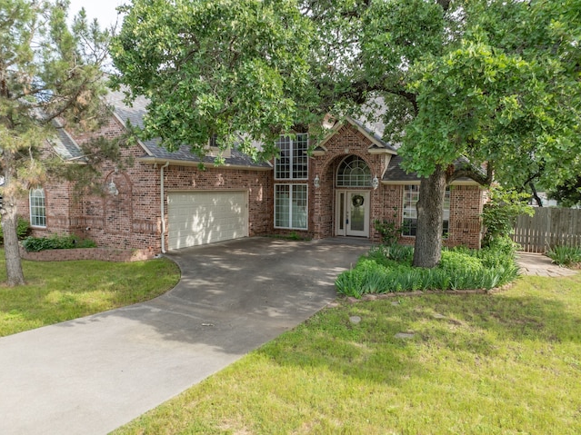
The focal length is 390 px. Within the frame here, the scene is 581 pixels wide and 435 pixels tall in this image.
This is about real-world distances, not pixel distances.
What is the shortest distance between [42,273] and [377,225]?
11.8 metres

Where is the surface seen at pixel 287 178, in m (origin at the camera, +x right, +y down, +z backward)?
(-0.13, -1.85, -18.33)

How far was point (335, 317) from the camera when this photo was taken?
24.7ft

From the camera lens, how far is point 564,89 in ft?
19.6

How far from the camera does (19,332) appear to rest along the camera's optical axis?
22.6 feet

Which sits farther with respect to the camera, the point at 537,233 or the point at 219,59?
the point at 537,233

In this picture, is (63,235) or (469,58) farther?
(63,235)

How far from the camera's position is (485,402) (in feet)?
15.6

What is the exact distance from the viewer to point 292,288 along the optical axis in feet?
32.0

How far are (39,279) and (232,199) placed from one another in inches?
322

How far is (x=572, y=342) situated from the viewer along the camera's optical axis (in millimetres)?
6537

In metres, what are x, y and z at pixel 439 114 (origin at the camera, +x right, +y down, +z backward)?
(2.48, -1.71, -6.46)

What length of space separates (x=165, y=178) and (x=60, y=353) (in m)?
8.44

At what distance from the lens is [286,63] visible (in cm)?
785

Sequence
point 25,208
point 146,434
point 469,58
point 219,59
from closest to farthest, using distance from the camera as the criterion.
point 146,434
point 469,58
point 219,59
point 25,208

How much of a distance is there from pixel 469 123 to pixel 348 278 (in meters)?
4.28

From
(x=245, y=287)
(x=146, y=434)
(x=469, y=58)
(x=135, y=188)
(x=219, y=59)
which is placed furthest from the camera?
(x=135, y=188)

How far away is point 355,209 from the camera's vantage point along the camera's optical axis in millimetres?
17910

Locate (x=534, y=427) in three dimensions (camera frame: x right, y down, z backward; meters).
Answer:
(2.70, 2.33, -4.30)

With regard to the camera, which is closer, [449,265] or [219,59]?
[219,59]

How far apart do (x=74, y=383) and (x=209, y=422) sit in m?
2.12

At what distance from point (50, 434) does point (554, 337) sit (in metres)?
7.62

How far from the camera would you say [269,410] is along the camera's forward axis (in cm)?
450
